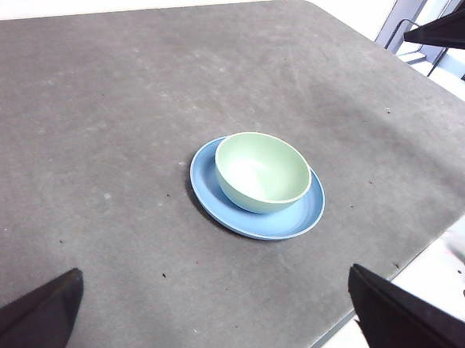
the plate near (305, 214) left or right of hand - Right.
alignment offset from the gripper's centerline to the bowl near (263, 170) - Right: 69 millimeters; down: 93 millimeters.
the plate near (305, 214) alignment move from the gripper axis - Right: 123 millimeters; down: 139 millimeters.
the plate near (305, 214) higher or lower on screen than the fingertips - Higher.
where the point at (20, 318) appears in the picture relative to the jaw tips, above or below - Below.
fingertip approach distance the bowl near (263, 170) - 420 millimeters.
